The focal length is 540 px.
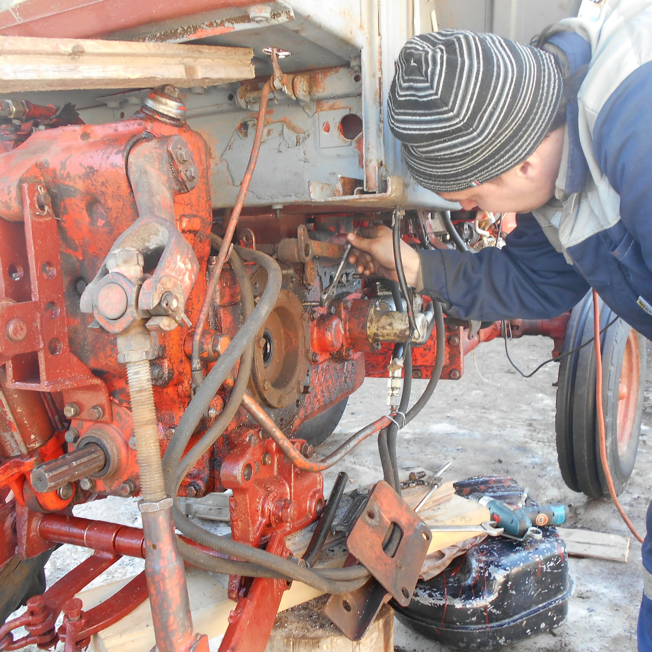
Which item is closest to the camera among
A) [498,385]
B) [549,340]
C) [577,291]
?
[577,291]

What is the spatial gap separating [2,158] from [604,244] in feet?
3.77

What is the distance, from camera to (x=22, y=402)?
1070 millimetres

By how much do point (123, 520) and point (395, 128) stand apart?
6.90ft

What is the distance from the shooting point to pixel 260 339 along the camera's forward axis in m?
1.26

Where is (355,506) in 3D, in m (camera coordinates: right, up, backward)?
(0.08, -0.51, -1.52)

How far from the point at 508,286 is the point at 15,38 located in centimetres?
122

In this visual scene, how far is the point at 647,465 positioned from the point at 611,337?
1.02 meters

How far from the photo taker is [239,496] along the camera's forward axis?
112cm

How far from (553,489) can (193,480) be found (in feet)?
6.78

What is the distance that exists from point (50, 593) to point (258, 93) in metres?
1.19

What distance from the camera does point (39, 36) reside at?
955 millimetres

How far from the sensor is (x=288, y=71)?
1.23 m

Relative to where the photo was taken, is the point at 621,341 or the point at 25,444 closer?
the point at 25,444

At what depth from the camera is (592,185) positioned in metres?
1.03

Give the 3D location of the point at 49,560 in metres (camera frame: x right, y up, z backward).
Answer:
(-1.11, -0.94, -2.15)

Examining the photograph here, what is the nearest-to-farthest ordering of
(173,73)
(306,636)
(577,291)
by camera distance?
(173,73) < (306,636) < (577,291)

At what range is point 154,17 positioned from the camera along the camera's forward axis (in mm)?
893

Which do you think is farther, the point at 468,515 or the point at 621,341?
the point at 621,341

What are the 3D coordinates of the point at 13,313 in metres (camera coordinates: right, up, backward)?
(-0.52, 0.02, -0.89)

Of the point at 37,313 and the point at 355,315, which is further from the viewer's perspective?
the point at 355,315

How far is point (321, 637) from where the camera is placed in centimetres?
117

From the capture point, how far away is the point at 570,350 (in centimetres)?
225
